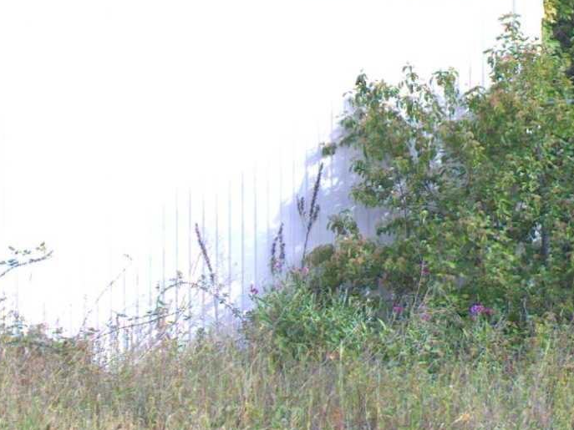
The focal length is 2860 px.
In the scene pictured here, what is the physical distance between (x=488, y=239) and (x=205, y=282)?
1774 millimetres

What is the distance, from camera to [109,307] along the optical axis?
17657 mm

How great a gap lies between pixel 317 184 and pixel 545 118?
1503 mm

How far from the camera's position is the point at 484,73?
1812 cm

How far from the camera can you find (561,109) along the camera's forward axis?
17.5m

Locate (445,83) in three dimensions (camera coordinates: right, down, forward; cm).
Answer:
(99, -82, 1786)

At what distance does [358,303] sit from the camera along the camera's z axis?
17.9 meters

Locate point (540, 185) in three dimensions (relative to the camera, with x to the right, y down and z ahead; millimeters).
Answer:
(1594, -183, 17947)

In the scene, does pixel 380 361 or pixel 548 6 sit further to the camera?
pixel 548 6

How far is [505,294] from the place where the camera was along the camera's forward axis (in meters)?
17.6

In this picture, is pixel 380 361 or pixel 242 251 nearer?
pixel 380 361

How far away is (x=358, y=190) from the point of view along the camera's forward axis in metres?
18.0

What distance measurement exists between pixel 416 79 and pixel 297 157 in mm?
904

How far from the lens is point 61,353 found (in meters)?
15.7

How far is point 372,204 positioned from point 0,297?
248 centimetres

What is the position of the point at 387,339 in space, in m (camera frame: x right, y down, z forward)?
(0.57, 0.71, 16.35)

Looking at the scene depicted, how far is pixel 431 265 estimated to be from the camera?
17488 mm

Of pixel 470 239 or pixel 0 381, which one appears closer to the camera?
pixel 0 381

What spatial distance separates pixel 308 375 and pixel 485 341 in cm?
162

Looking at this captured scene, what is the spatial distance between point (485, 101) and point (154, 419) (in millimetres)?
3929

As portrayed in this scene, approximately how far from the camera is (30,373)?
53.9 feet
